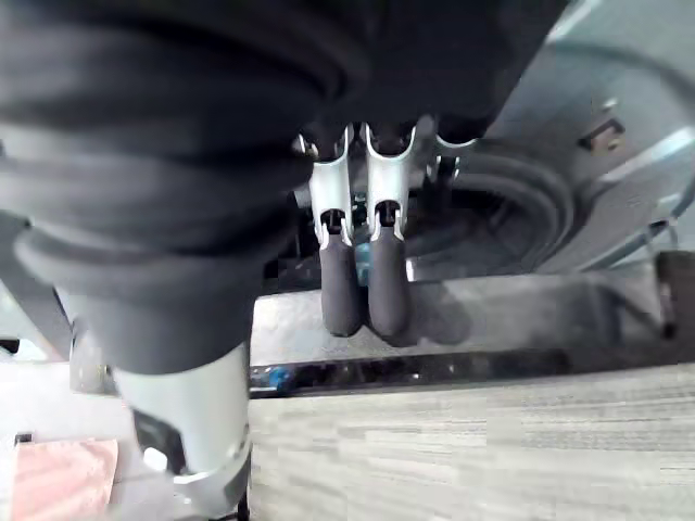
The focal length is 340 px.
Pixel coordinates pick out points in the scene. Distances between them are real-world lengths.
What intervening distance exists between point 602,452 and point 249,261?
70.8cm

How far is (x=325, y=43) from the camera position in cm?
5.3

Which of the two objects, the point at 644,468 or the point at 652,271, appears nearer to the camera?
the point at 652,271

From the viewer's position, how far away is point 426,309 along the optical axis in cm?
12.9

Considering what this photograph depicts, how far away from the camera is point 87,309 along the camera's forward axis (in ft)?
0.198

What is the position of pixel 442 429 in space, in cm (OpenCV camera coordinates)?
(25.2, 34.5, 77.9)

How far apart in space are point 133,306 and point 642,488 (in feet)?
2.399

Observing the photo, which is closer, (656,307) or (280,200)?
(280,200)

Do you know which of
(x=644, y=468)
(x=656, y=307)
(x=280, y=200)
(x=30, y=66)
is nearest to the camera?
(x=30, y=66)

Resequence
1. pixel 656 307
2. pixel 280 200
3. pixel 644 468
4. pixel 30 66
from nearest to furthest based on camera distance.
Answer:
pixel 30 66 → pixel 280 200 → pixel 656 307 → pixel 644 468

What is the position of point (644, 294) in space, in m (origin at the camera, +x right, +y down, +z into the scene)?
(0.104, 0.006, 0.114)

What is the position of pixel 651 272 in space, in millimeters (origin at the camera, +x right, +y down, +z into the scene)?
(106, -1, 114)

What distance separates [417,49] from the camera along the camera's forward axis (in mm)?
64

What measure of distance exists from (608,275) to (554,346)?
3.1 centimetres

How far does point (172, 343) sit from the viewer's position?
65 mm

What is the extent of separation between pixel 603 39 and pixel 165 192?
0.694ft

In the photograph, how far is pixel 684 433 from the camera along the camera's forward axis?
1.551 ft

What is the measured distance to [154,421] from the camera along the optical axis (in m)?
0.074

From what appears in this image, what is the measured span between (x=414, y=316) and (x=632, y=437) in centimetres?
61.5

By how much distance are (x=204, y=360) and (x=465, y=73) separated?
0.082m

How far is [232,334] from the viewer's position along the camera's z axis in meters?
0.071

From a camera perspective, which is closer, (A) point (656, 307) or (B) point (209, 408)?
(B) point (209, 408)

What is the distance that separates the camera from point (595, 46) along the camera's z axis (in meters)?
0.166
